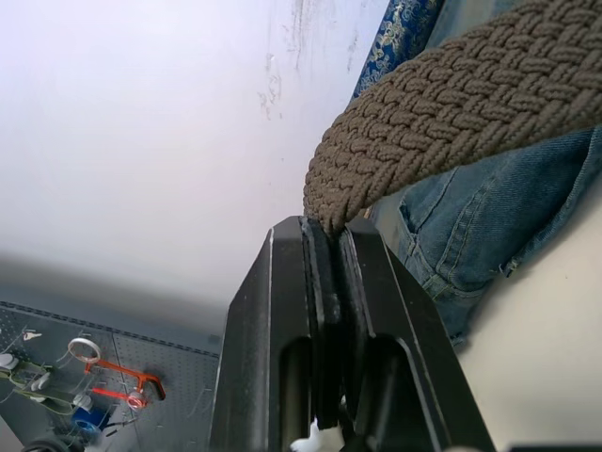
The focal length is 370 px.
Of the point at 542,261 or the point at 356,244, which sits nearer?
the point at 356,244

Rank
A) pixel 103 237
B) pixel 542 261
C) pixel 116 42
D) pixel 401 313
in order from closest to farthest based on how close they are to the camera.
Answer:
1. pixel 401 313
2. pixel 542 261
3. pixel 116 42
4. pixel 103 237

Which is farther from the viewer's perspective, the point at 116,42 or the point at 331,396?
the point at 116,42

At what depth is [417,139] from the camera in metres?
0.072

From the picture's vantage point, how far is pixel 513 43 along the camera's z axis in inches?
2.74

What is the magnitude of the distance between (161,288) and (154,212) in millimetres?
253

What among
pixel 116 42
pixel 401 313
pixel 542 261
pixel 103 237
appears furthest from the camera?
pixel 103 237

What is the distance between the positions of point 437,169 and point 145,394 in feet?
4.319

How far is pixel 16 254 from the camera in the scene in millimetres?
981

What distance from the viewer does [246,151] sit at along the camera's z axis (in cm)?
72.5

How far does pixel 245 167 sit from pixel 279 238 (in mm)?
692

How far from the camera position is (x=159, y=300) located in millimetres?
1023

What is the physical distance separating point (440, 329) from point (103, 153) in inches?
33.20

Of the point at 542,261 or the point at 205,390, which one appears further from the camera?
the point at 205,390

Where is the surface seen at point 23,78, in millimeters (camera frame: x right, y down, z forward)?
(-522, -270, 681)

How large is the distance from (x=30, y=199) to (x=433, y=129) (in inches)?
40.78

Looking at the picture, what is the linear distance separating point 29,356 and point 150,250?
567mm

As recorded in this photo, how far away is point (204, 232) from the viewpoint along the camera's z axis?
86.3cm

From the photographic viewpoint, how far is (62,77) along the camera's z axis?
67.1 cm

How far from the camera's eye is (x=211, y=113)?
0.685 metres

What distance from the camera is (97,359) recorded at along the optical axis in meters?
1.047

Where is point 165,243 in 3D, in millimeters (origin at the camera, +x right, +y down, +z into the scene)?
(-333, 49, 895)

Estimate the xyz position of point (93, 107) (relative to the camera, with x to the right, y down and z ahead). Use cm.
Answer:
(-40.1, -22.1, 70.2)
